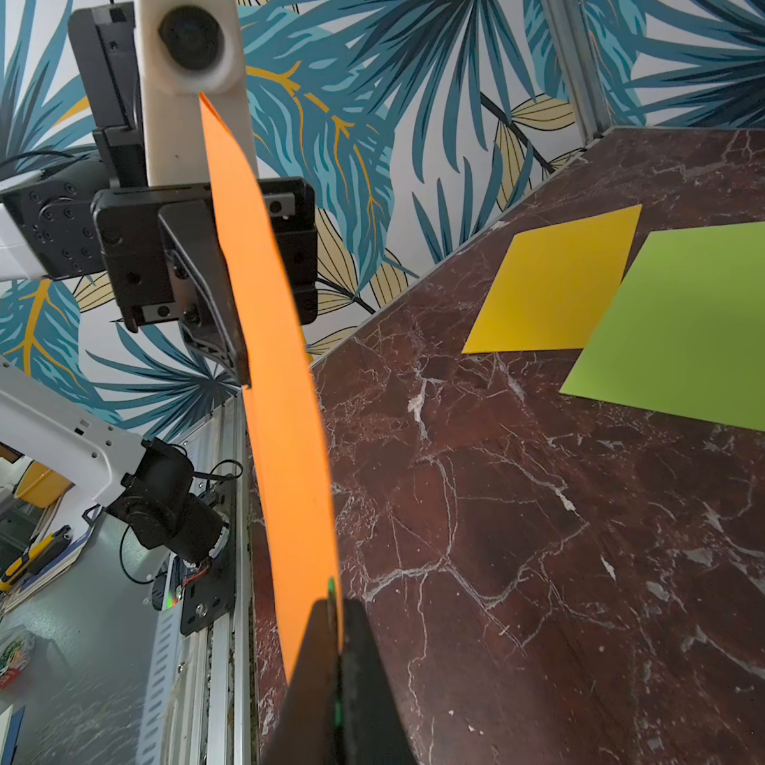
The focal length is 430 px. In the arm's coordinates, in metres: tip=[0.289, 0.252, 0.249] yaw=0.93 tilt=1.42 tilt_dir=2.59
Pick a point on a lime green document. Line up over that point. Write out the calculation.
Lime green document: pixel (704, 346)
Spot straight below the gripper: (336, 622)
Gap right in the image ≈ 0.204 m
Gap up in the image ≈ 0.246 m
Image right, in the arm's axes = (cos(yaw), sin(yaw)) = (cos(0.93), sin(0.93)) = (0.598, 0.802)
Image up, in the arm's axes = (-sin(yaw), cos(yaw)) = (-0.802, 0.598)
Move = gap right × image right + gap up × image up = 0.204 × (0.598, 0.802) + 0.246 × (-0.802, 0.598) = (-0.075, 0.311) m
New position = tip + move = (0.289, 0.252) + (-0.075, 0.311) = (0.214, 0.563) m
Distance to move = √((-0.075)² + 0.311²) = 0.320 m
Lined up before the move (within 0.02 m)? 0.320 ≥ 0.02, so no
